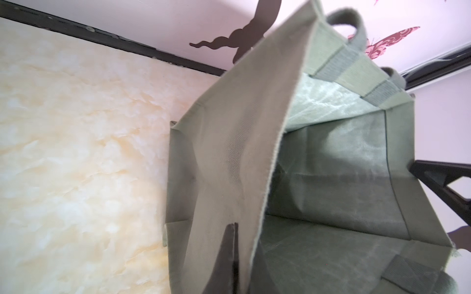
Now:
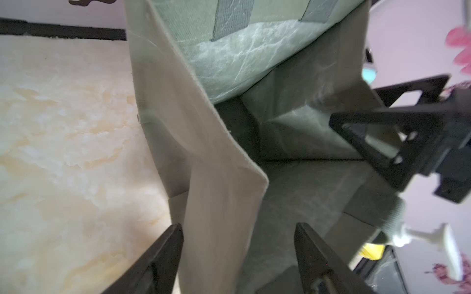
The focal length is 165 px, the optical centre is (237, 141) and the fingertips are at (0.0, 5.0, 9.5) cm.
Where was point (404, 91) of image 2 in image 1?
[457, 177]
